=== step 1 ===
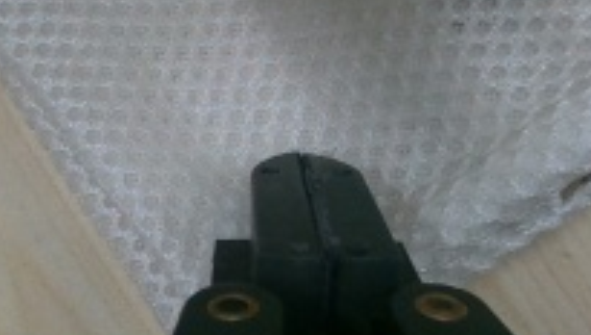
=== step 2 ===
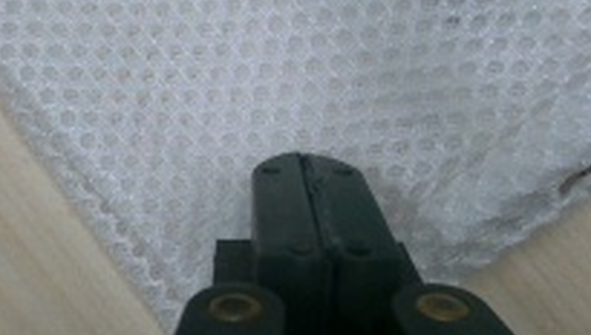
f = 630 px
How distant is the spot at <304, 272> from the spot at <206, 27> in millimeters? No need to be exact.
Straight line: 50 millimetres.
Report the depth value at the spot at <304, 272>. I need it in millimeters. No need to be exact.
Looks like 73 millimetres.
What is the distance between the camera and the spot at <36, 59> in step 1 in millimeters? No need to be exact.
Depth: 107 millimetres.
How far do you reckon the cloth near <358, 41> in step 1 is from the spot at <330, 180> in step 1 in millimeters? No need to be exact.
Looks like 34 millimetres.
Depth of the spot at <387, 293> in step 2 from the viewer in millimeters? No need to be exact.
Approximately 74 millimetres.
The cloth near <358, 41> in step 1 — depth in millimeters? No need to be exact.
Roughly 115 millimetres from the viewpoint.
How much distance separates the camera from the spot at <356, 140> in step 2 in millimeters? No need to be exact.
Somewhere near 100 millimetres.
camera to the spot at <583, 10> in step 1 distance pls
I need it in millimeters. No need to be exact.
It's 113 millimetres away.
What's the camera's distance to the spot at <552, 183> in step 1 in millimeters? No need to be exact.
Around 108 millimetres.
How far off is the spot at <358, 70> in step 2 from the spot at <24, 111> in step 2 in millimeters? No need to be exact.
Approximately 60 millimetres.
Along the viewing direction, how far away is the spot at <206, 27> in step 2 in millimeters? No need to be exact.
Close to 105 millimetres.
